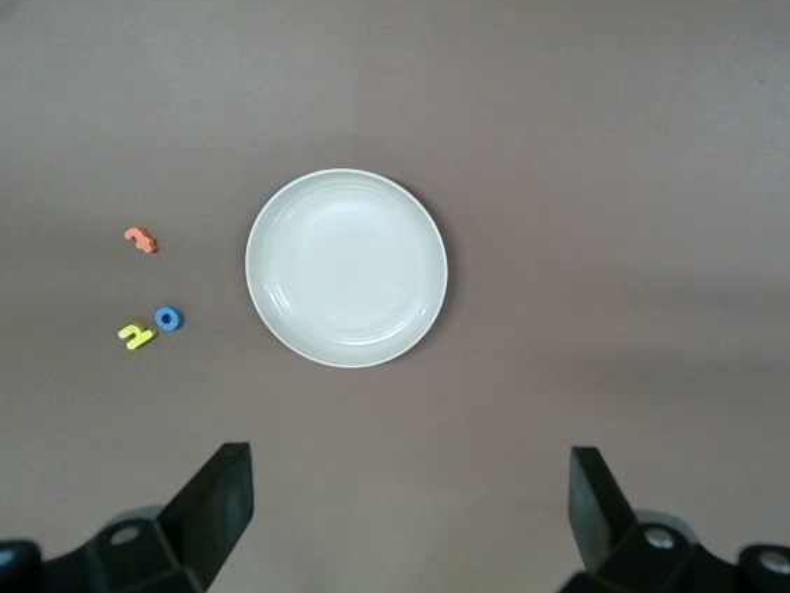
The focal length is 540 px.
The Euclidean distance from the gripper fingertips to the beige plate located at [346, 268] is 0.401 m.
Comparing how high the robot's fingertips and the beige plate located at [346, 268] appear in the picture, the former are lower.
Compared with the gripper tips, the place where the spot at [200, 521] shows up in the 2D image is lower.
